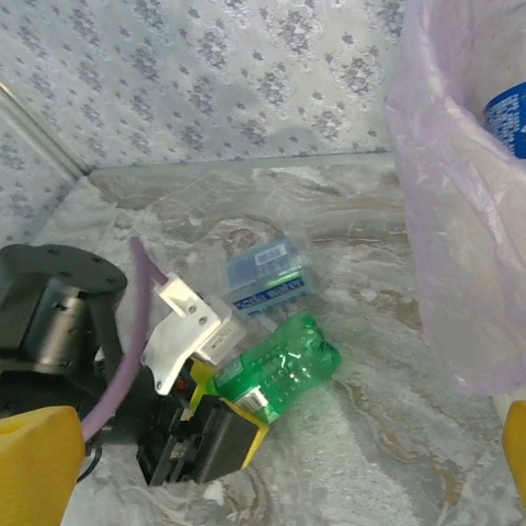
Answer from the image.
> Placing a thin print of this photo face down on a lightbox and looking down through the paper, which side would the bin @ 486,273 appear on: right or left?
Left.
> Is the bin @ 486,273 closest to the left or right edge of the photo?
Right.
